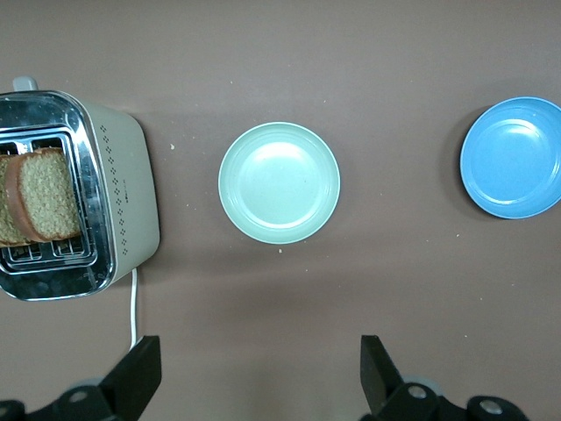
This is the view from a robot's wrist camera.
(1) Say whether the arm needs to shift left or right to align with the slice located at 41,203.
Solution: left
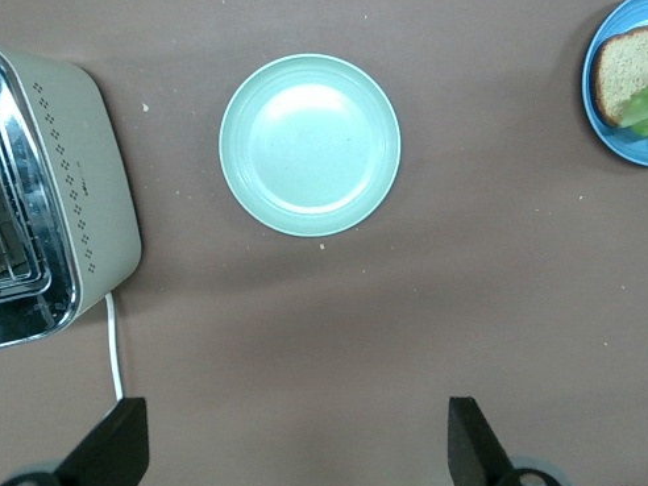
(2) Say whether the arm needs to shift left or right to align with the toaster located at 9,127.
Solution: left
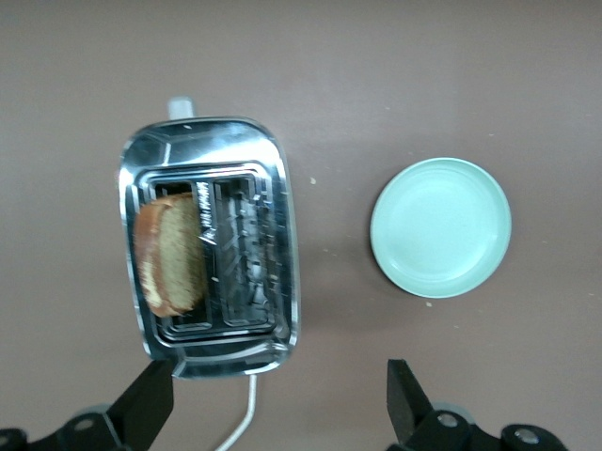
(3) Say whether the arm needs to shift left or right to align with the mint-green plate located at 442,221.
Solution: right
